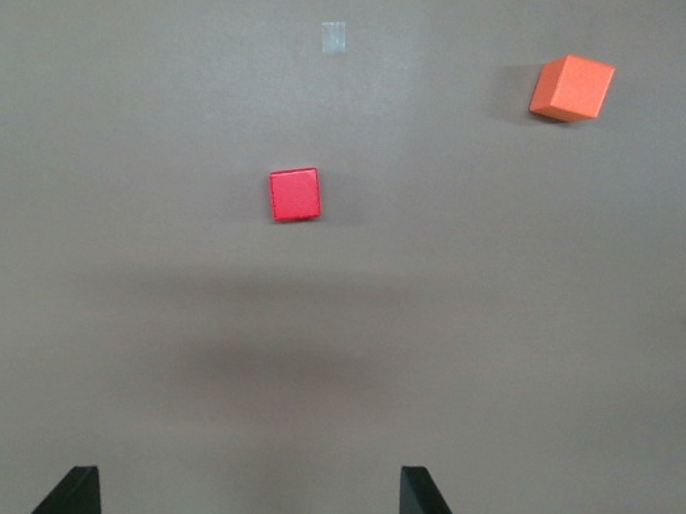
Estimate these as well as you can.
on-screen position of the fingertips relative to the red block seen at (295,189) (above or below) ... below
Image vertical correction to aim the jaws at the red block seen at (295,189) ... up
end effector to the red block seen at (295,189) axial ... 37.3 centimeters
